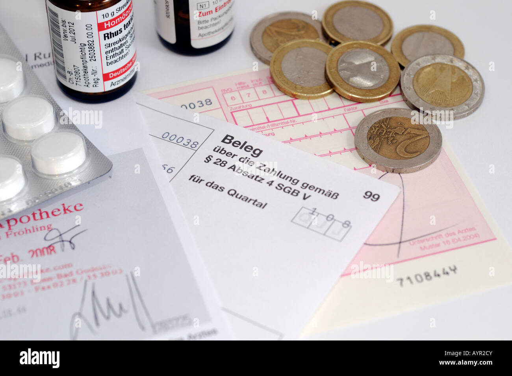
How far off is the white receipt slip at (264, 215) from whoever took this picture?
Roughly 23.1 centimetres.

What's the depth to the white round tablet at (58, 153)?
Roughly 22.6 centimetres from the viewpoint.

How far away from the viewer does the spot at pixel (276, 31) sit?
That's 27.8 centimetres.

